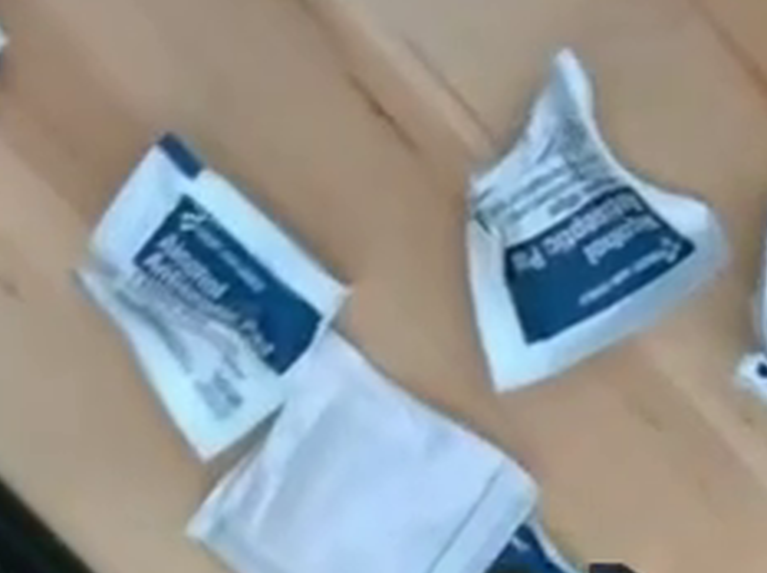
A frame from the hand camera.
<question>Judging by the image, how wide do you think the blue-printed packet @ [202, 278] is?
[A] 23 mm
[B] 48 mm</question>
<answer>[B]</answer>
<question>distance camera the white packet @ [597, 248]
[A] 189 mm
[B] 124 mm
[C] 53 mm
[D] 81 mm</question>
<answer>[A]</answer>
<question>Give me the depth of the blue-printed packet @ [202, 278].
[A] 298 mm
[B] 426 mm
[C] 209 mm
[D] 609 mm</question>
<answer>[C]</answer>
